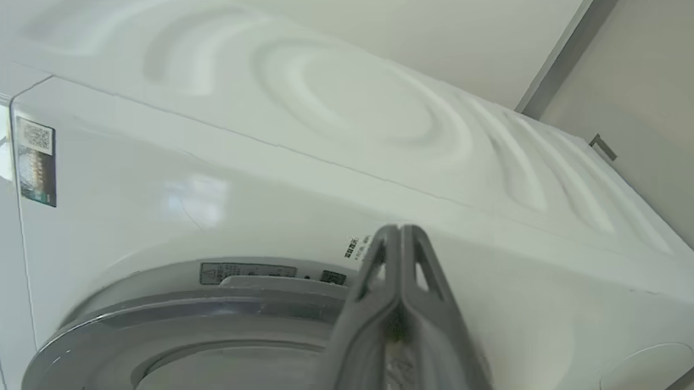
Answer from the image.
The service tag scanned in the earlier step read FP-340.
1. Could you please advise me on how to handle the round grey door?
Please grip it by its edge and swing it gently on its hinge, without forcing it.
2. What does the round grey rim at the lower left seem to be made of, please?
Smooth, shiny plastic
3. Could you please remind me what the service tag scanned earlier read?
It read FP-340.
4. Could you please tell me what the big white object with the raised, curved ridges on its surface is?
It appears to be a washing machine or a similar front-loading laundry appliance.
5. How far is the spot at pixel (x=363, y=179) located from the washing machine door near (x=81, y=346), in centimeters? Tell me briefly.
Best guess: 24.3 cm.
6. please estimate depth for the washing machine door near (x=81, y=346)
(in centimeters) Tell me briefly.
Around 30.9 cm.
